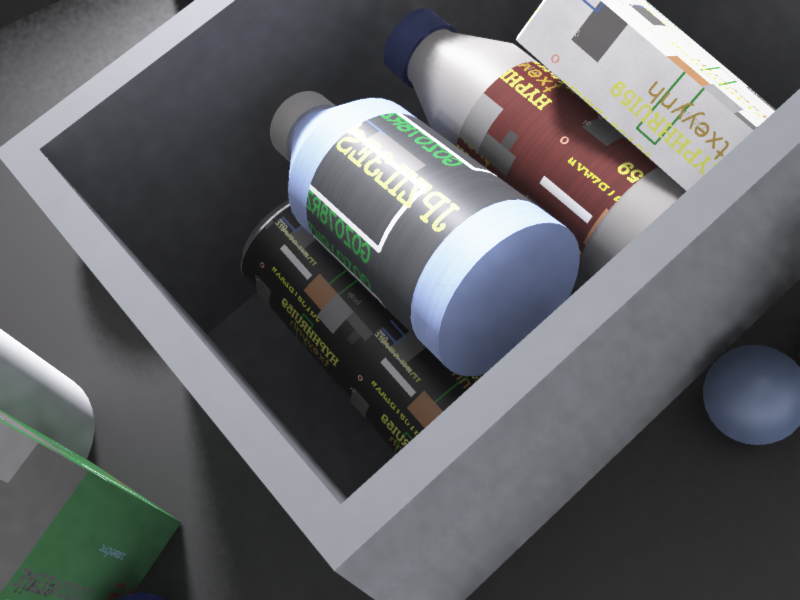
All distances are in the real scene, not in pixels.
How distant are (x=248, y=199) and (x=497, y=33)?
15.9 cm

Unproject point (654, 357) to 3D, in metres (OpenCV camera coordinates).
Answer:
(0.094, 0.021, 0.335)

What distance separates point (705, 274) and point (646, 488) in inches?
5.39

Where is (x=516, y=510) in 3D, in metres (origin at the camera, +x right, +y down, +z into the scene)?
(0.045, 0.080, 0.348)

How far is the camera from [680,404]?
419 mm

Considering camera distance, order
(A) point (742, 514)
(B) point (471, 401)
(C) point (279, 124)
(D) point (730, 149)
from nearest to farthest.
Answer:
(B) point (471, 401), (D) point (730, 149), (C) point (279, 124), (A) point (742, 514)

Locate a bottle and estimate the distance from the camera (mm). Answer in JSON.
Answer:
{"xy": [531, 133], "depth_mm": 331}

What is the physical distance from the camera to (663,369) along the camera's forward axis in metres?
0.360

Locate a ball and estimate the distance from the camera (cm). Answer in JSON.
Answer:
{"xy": [754, 394], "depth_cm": 37.4}

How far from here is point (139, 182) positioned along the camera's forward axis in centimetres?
37.0

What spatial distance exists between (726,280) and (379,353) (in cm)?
13.2

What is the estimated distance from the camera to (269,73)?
1.245 feet

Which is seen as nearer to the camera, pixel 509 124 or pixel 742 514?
pixel 509 124

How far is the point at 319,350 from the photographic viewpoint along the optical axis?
0.369m

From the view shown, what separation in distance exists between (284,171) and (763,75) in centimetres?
23.0

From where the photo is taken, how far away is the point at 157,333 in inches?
11.21

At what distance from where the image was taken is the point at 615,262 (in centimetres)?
26.8

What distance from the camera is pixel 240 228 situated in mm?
435

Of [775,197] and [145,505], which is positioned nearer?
[775,197]
